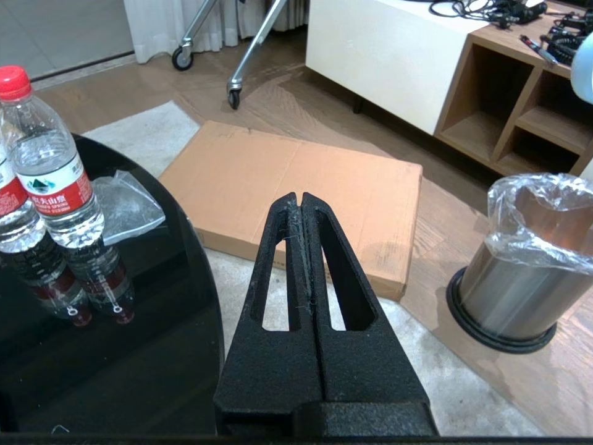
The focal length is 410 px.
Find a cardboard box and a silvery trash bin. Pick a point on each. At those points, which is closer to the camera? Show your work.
Cardboard box: at (238, 167), depth ≈ 120.8 cm
Silvery trash bin: at (573, 224), depth ≈ 78.8 cm
Compare the depths: 78.8 < 120.8
Closer: silvery trash bin
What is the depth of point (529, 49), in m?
0.943
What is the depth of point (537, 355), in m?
0.873
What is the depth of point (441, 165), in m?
1.352
